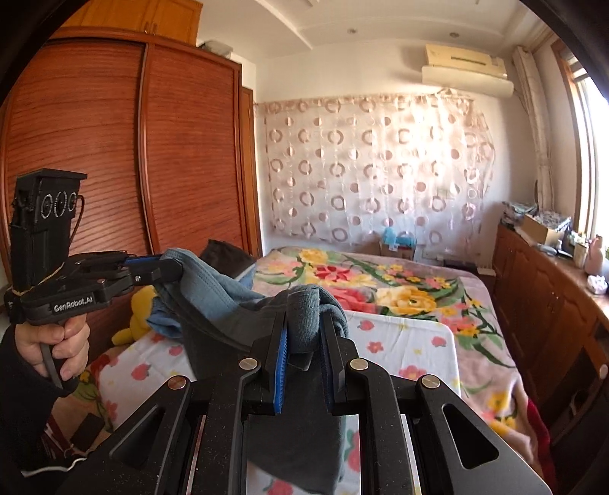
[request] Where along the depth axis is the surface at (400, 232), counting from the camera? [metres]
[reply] Approx. 2.1 metres.
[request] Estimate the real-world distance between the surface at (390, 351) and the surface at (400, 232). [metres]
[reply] Approx. 1.9 metres.
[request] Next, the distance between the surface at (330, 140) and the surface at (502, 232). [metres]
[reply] Approx. 1.8 metres.
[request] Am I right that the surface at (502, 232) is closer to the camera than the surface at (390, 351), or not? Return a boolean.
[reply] False
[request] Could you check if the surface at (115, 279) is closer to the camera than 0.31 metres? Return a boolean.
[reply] True
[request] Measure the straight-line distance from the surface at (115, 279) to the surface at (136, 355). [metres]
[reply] Approx. 0.4 metres.
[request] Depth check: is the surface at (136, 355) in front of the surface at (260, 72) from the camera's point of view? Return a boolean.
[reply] True
